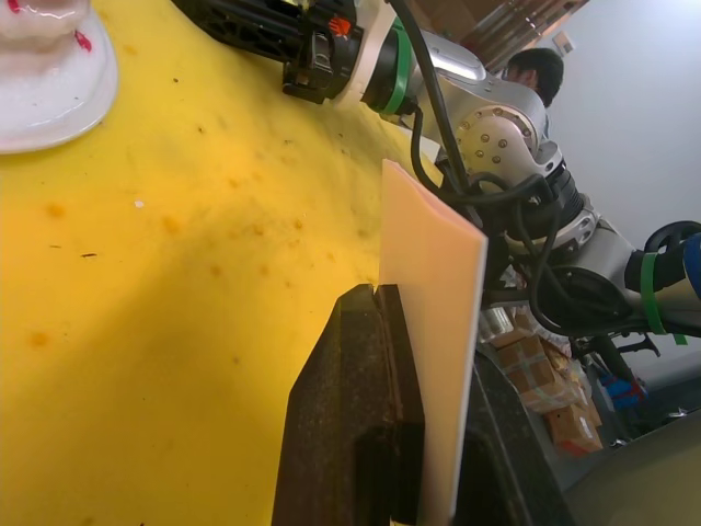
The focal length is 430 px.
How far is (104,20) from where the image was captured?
0.19 metres

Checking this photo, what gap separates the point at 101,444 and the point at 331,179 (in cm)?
20.1

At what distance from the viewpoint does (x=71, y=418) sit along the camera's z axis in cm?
10.4

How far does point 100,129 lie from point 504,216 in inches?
9.34

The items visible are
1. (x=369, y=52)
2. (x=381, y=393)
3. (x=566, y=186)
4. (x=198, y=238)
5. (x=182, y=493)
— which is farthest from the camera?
(x=566, y=186)

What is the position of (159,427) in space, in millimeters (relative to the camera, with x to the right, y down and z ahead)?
(-53, 44, 117)

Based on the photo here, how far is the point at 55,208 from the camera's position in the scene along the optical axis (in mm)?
128

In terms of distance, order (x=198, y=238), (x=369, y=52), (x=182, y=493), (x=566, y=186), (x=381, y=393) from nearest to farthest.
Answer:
(x=381, y=393), (x=182, y=493), (x=198, y=238), (x=369, y=52), (x=566, y=186)

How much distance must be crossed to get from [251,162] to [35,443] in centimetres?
15.4

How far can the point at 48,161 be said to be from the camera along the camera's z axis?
0.441ft

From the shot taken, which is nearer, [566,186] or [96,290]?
[96,290]

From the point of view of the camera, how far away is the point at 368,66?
0.827 feet

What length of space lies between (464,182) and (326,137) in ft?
0.32

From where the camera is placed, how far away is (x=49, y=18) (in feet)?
0.39

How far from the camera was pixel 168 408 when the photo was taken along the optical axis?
0.12 m

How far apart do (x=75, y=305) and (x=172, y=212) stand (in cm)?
5.5

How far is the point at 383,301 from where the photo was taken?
78 millimetres

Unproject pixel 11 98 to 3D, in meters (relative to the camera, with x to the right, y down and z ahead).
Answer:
(-0.097, -0.047, 0.121)

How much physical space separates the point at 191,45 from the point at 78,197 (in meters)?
0.14

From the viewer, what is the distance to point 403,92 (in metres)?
0.27

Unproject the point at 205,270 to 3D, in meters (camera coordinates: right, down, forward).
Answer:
(-0.055, 0.002, 0.160)

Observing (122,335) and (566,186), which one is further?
(566,186)

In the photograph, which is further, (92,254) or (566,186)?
(566,186)
